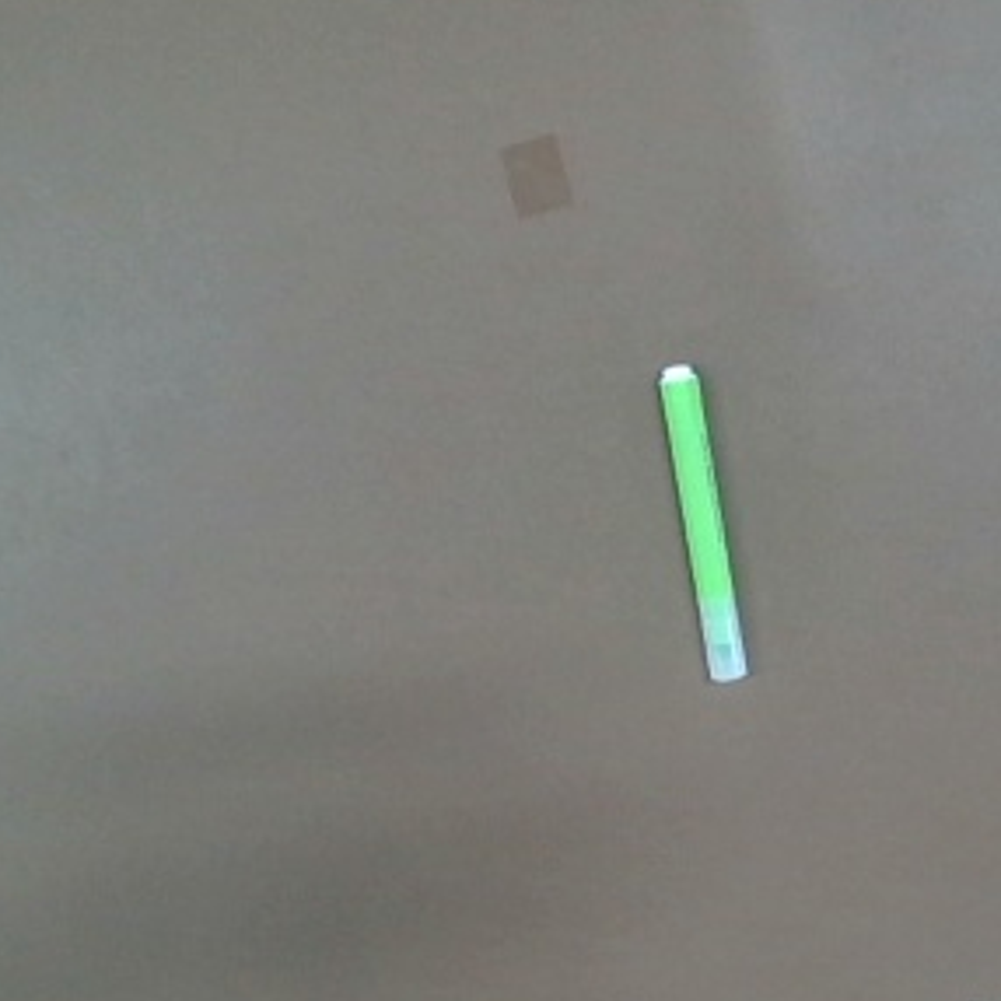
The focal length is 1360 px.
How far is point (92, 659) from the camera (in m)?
0.589
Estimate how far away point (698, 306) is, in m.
0.563
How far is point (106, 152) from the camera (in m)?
0.568
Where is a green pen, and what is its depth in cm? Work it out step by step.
Pixel: (680, 386)
Edges: (676, 365), (729, 679)
Size in pixels = √((729 - 676)² + (679 - 365)²) = 318 px
Real size ≈ 13.3 cm
Depth = focal length · real size / size in pixels = 1360 · 13.3 / 318 = 56.9 cm
